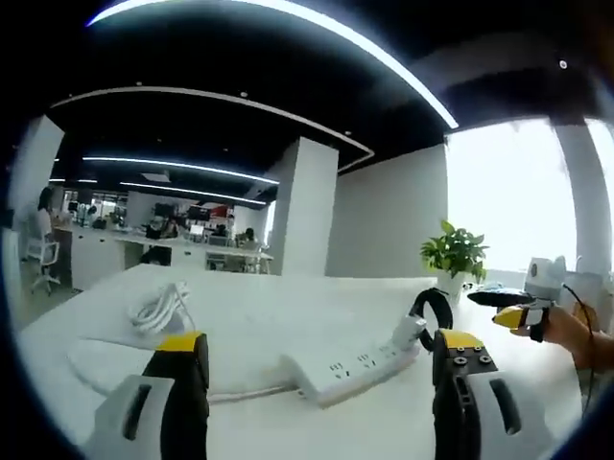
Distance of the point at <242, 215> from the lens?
The point at <242, 215> sits about 498.8 centimeters away.
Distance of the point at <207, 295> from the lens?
The point at <207, 295> sits about 48.3 centimeters away.
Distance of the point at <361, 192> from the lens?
The point at <361, 192> sits about 343.1 centimeters away.
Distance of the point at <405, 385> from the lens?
The point at <405, 385> sits about 19.3 centimeters away.
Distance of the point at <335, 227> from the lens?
The point at <335, 227> sits about 391.4 centimeters away.
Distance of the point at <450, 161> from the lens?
The point at <450, 161> sits about 207.0 centimeters away.
